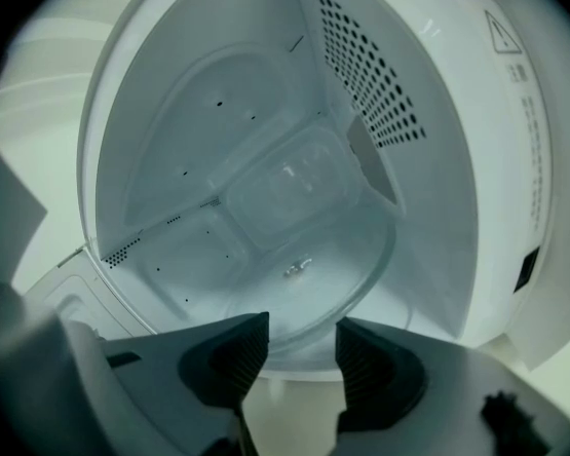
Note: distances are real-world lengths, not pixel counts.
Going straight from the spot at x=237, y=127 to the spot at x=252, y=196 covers 168 millimeters.
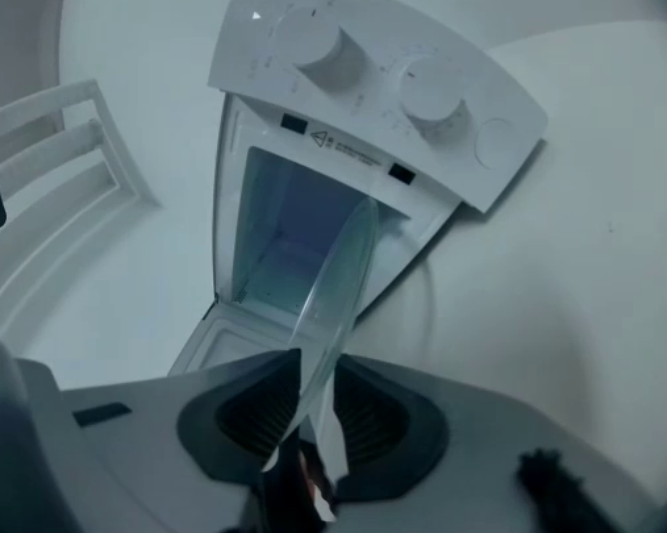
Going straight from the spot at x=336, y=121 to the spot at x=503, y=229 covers 160 millimeters.
